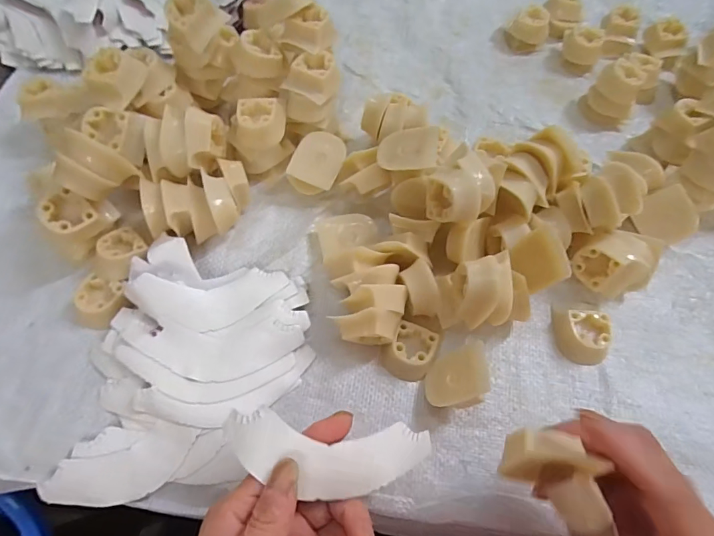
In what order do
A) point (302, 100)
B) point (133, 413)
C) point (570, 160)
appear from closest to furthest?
1. point (133, 413)
2. point (570, 160)
3. point (302, 100)

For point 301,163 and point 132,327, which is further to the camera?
point 301,163

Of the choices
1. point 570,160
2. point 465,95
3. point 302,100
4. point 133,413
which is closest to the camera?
point 133,413

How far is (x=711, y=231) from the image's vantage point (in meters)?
0.352

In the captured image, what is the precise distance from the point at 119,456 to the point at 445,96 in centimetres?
41.0

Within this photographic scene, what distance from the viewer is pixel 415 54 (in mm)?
444

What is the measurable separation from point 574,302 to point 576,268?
0.098 feet

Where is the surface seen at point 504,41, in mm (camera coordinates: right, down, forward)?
(167, -255, 460)

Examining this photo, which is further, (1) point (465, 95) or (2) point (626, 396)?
(1) point (465, 95)

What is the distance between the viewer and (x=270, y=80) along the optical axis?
1.134ft

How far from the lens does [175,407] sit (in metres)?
0.262

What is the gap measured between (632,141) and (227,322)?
1.328ft

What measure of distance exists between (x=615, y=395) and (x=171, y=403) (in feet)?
0.994

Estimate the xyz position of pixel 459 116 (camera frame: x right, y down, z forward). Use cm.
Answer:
(10.0, -14.9, 40.2)

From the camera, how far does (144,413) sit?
26.3cm

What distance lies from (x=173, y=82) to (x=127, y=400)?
24.4 cm

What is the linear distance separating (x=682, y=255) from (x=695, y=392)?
11.3 centimetres

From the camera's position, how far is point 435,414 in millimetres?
279

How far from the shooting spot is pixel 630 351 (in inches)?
11.98

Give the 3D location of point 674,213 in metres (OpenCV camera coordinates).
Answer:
(0.255, -0.044, 0.328)

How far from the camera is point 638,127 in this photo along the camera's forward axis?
1.339ft

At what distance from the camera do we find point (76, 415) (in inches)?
10.52

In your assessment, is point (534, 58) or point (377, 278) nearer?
point (377, 278)
